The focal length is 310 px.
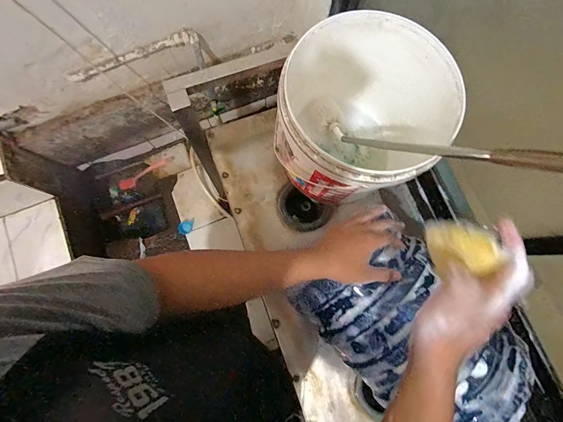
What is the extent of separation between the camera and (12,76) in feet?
2.81

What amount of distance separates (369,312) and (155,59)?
3.235 feet

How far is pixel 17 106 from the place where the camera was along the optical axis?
93.5cm

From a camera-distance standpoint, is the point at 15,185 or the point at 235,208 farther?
the point at 15,185

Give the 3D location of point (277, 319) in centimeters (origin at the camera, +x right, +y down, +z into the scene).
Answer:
(-0.9, 24.3, 72.6)

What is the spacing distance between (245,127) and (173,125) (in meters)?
0.63

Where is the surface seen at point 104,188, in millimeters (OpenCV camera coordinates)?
(-854, -111, 1485)

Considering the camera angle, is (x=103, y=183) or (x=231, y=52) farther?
(x=103, y=183)

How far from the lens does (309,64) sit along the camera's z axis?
60.4 centimetres

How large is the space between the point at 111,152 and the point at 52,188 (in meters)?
0.27

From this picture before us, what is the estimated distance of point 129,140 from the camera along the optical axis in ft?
4.22

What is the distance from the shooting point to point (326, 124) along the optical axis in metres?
0.74

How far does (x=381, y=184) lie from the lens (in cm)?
51.3

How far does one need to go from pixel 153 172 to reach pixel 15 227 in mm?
567

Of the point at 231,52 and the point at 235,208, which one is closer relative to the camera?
the point at 235,208

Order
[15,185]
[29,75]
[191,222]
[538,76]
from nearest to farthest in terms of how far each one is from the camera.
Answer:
[538,76] → [29,75] → [15,185] → [191,222]

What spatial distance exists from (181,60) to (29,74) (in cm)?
43.9

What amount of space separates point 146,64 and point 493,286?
1.10 meters

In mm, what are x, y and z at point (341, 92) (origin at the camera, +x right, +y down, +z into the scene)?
(140, -280, 722)

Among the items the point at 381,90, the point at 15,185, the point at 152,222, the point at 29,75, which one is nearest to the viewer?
the point at 381,90

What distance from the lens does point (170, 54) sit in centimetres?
99.4

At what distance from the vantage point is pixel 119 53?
3.006ft

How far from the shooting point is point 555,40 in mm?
431
